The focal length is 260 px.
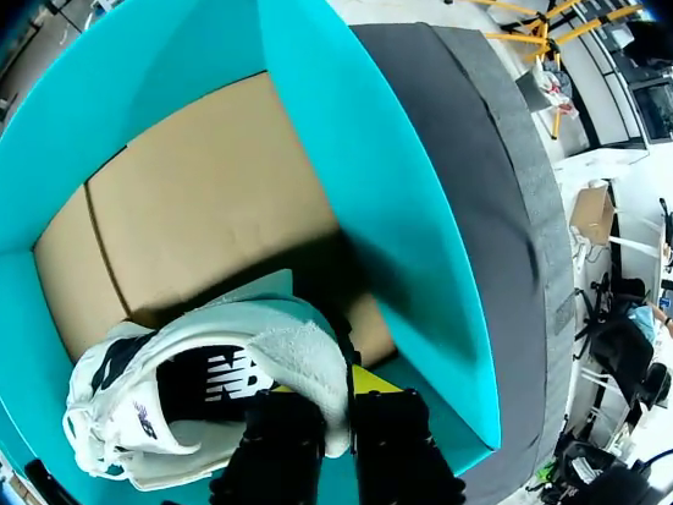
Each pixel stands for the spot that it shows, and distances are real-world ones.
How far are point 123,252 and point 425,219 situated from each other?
0.24 meters

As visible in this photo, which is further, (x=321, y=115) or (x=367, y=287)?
(x=367, y=287)

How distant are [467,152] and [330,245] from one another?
0.17 m

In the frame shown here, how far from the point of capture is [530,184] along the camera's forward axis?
0.787ft

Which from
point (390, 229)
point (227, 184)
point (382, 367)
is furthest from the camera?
point (382, 367)

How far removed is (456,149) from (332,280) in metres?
0.17

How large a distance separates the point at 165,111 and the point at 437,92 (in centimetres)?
25.9

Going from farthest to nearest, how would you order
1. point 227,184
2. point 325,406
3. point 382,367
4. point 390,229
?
1. point 382,367
2. point 227,184
3. point 390,229
4. point 325,406

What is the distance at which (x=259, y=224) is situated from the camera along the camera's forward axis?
0.625 feet

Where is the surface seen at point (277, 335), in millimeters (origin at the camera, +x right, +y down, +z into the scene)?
(-21, 29, 86)

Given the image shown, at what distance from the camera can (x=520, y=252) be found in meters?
0.24

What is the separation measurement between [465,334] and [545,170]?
31.4 centimetres

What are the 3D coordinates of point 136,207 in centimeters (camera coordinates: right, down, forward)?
(-17.3, -4.3, 17.1)

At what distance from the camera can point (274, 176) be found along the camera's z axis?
0.19 metres

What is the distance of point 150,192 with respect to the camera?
172 mm

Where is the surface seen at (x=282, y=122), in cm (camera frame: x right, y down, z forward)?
(-4.4, -10.6, 18.8)

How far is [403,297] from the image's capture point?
5.41 inches

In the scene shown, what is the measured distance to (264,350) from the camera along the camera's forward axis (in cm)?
8.2

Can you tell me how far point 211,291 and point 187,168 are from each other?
0.10 metres

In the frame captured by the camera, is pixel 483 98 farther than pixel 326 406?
Yes

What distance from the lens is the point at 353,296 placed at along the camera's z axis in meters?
0.20

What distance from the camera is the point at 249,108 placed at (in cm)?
18.2

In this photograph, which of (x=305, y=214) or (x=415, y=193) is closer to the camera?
(x=415, y=193)
